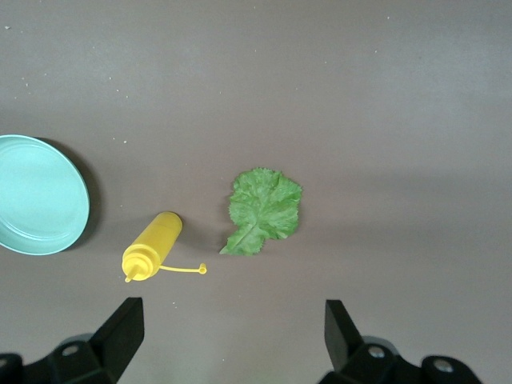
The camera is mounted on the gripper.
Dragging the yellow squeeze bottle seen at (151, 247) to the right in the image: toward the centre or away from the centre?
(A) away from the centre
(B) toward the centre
B
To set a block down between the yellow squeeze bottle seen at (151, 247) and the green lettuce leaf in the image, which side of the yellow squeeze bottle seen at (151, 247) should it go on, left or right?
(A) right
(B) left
A
